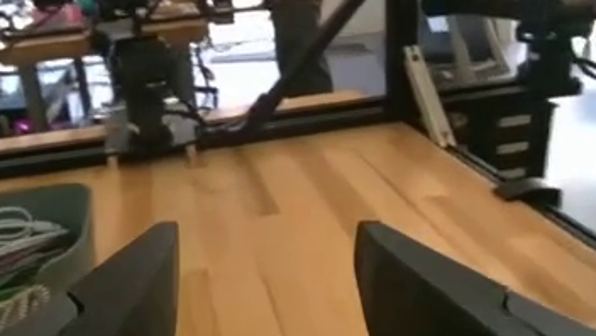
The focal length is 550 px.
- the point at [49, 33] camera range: 1.91 m
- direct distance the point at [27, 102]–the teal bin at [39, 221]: 1.67 m
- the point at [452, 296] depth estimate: 0.08 m
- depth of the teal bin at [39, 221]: 0.48 m
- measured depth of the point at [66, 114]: 2.72 m
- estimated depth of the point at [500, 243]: 0.51 m
